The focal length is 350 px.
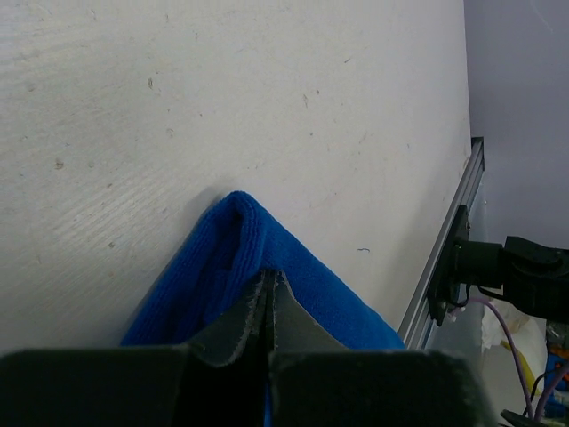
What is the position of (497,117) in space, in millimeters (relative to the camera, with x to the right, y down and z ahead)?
(383, -182, 635)

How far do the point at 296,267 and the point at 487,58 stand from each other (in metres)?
0.602

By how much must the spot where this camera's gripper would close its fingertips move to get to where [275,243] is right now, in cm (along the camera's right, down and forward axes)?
(0.1, -1.2, 1.9)

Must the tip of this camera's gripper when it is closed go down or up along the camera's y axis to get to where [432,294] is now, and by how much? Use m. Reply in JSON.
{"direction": "down", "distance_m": 0.073}

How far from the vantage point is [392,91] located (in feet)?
1.027

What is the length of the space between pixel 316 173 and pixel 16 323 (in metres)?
0.166

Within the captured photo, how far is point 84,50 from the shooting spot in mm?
108

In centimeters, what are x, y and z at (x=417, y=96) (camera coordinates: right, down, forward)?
(13.6, -12.9, 37.0)

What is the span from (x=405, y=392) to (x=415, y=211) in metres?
0.380

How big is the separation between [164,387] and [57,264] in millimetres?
97

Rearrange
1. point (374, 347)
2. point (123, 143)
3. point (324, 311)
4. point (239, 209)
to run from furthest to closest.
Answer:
point (374, 347), point (324, 311), point (239, 209), point (123, 143)

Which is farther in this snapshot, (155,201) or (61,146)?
(155,201)

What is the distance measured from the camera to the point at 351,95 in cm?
25.1

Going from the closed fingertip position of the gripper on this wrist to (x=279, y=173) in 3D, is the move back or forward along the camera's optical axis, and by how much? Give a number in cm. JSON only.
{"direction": "forward", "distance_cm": 4.2}

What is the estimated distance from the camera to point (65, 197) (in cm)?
10.7

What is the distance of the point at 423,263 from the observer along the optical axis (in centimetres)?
42.7

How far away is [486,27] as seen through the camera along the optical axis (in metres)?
0.558

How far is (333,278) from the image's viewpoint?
20.1cm

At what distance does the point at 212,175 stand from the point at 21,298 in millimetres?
81

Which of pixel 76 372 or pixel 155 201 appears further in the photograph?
pixel 155 201

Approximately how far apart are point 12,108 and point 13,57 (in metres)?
0.014

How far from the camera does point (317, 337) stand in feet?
0.258

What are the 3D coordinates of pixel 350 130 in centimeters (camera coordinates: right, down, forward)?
(4.4, -6.3, 25.3)

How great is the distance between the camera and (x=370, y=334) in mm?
215

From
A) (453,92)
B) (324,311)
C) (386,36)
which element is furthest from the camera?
(453,92)

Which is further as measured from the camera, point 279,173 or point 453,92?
point 453,92

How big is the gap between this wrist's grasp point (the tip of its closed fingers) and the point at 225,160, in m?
0.056
